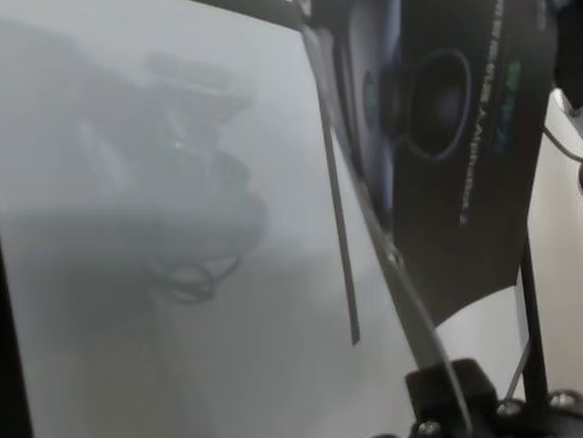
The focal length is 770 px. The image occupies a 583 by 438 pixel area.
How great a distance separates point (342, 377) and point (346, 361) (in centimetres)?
1.2

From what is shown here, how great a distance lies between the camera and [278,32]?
0.427m

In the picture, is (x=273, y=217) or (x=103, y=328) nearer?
(x=103, y=328)

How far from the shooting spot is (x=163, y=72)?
31.0 centimetres

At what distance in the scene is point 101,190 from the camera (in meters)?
0.263

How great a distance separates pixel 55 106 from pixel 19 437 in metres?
0.102

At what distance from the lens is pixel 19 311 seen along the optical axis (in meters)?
0.219

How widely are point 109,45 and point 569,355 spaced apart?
60.26 inches

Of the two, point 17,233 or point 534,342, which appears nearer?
point 17,233

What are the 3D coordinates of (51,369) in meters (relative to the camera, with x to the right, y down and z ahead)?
(-0.072, 0.045, 0.229)

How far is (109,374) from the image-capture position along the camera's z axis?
25.5cm

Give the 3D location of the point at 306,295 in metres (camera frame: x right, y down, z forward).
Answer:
(0.009, 0.043, 0.432)

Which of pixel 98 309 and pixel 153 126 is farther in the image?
pixel 153 126

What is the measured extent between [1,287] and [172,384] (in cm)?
9.6

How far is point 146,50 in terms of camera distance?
30.0 cm

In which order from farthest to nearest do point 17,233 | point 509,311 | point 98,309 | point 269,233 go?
point 509,311, point 269,233, point 98,309, point 17,233

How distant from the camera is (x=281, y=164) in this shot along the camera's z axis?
41.6cm

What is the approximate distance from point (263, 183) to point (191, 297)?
9.9 cm

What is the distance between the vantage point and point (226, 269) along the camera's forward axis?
34.4 centimetres

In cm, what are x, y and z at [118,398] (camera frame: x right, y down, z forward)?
(-5.9, 6.1, 25.8)

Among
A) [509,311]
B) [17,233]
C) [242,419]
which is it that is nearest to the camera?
[17,233]

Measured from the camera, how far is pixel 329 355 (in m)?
0.454

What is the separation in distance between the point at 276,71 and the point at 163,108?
12.7cm
